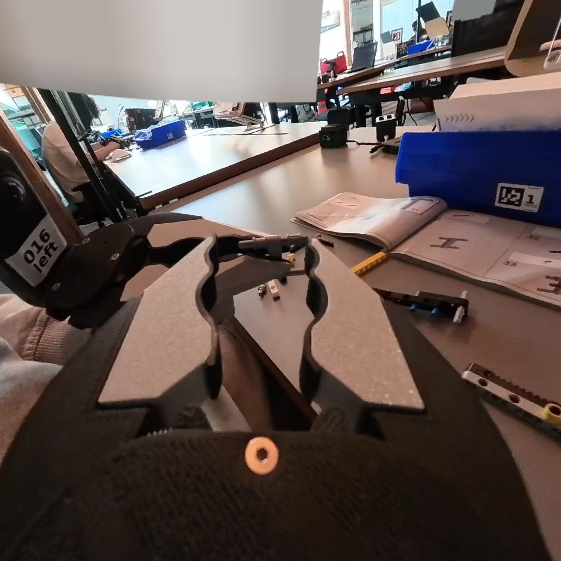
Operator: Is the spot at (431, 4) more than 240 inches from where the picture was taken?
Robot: no
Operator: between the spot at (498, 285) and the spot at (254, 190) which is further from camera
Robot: the spot at (254, 190)
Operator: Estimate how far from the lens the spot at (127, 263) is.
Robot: 7.1 inches
